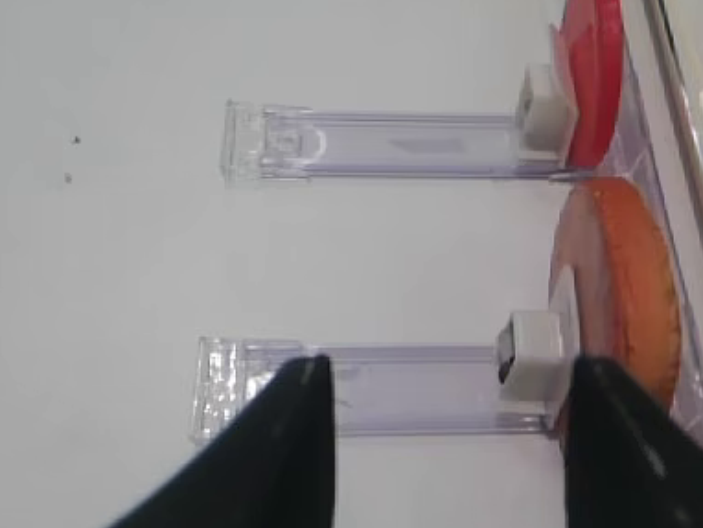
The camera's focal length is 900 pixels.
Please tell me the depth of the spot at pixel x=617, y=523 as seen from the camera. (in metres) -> 0.09 metres
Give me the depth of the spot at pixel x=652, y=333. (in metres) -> 0.26 metres
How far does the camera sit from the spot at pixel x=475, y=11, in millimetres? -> 458 millimetres
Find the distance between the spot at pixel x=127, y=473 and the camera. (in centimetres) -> 34 centimetres
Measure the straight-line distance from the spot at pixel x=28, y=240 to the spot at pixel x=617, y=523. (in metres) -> 0.35 metres
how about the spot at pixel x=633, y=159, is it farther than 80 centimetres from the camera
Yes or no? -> No
